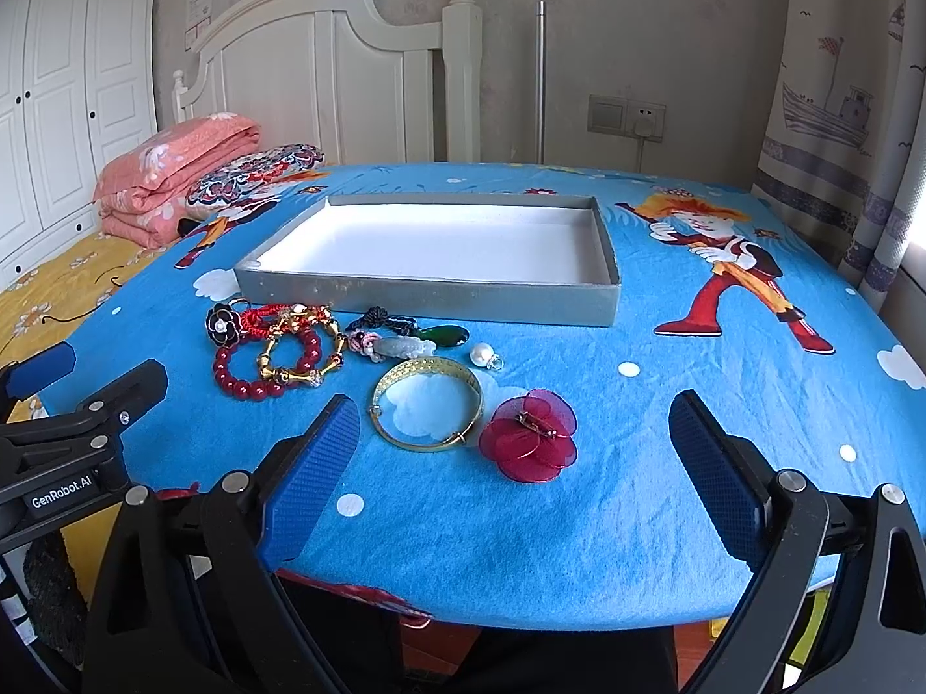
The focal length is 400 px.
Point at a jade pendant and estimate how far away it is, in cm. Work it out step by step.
Position in the image: (446, 334)
Opposite edges: (417, 336), (469, 336)
Size in the image = 469 − 417 = 52 px
Physical size ≈ 3.2 cm
Depth = focal length × physical size ÷ size in the image = 400 × 3.2 ÷ 52 = 24.6 cm
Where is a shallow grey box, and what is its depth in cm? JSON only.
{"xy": [482, 258], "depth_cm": 33.4}
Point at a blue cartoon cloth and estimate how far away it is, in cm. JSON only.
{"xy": [612, 545], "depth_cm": 13.4}
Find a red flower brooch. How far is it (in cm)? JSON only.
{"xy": [529, 431], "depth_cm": 16.4}
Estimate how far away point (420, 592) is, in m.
0.12
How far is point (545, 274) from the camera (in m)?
0.31
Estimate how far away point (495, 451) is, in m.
0.15
